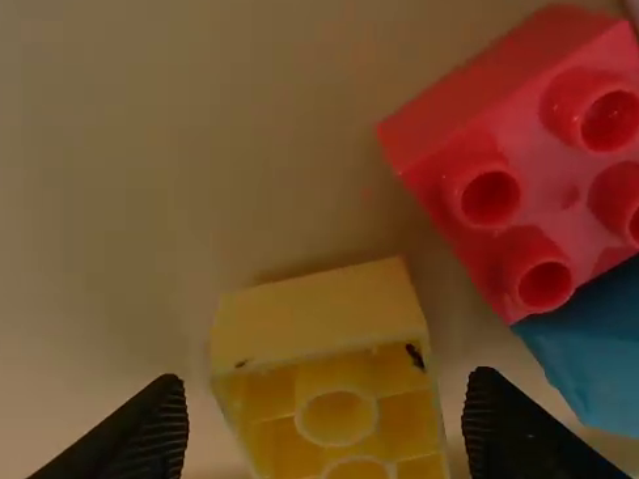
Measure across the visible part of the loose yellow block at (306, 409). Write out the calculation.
Physical size ≈ 3.3 cm
Opposite edges: (228, 423), (437, 387)
Apparent size = √((437 − 228)² + (423 − 387)²) = 212 px
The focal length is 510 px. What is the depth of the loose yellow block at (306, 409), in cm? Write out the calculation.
Distance from the camera = focal length × physical size ÷ apparent size = 510 × 3.3 ÷ 212 = 7.9 cm
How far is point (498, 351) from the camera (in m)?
0.10
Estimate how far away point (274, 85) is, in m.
0.08
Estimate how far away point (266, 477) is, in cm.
8.3
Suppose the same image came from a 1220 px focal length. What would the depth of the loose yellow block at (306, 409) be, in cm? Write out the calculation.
Distance from the camera = focal length × physical size ÷ apparent size = 1220 × 3.3 ÷ 212 = 19.0 cm
